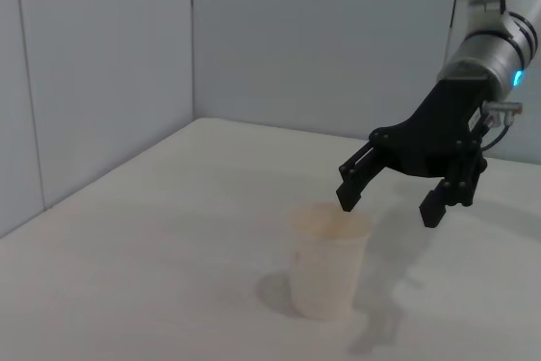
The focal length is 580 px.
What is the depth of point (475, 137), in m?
0.426
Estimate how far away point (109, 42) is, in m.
0.696
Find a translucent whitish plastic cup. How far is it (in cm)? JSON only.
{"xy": [326, 262], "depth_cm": 46.3}
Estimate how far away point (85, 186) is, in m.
0.703
